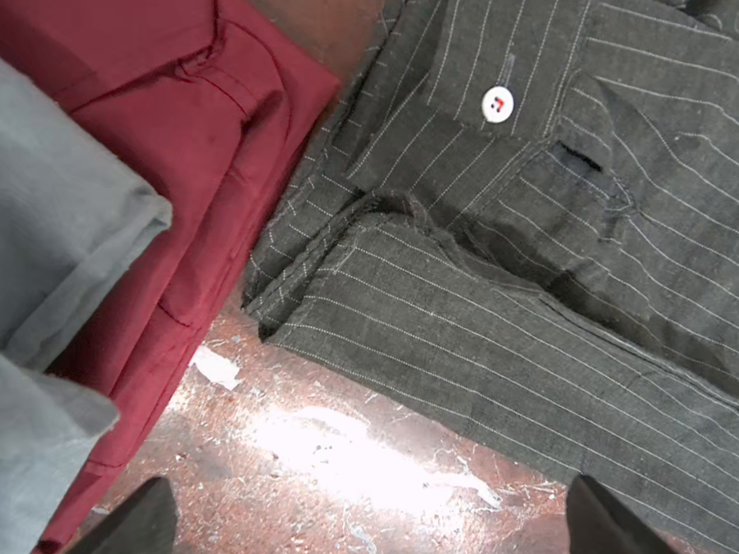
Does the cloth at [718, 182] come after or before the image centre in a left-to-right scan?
After
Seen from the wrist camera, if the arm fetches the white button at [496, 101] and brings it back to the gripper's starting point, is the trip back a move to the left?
Yes
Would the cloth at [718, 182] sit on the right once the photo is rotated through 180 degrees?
No
